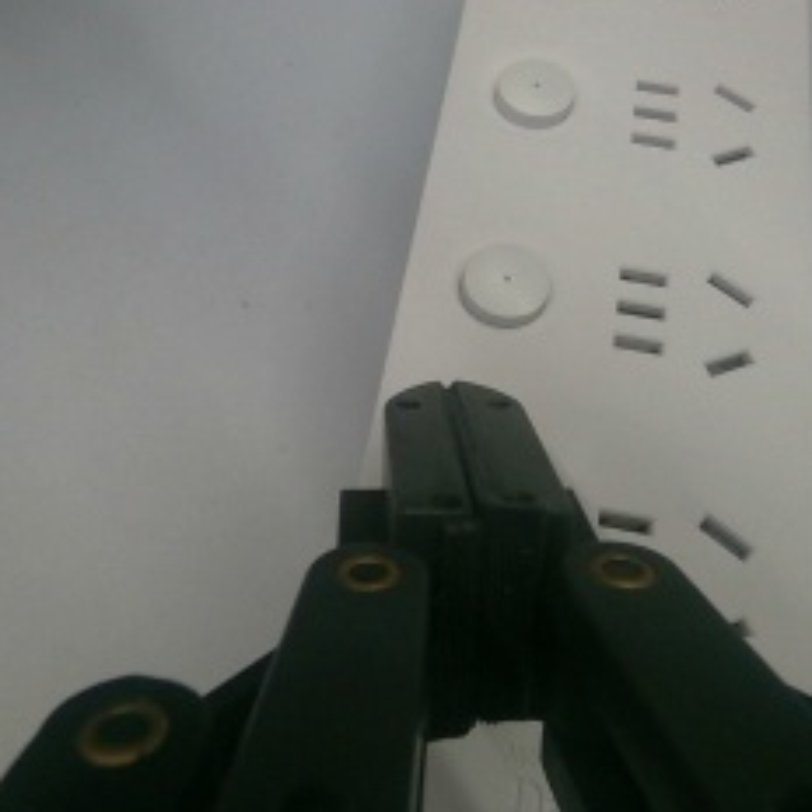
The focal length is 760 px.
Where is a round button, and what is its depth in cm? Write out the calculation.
Pixel: (505, 288)
Endpoints: (460, 287), (551, 287)
Span in pixels = 551 - 460 = 91 px
Actual span ≈ 1.5 cm
Depth = focal length * actual span / span in pixels = 760 * 1.5 / 91 = 12.5 cm
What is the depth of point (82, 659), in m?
0.13
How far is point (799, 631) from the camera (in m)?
0.10
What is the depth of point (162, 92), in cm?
18.6
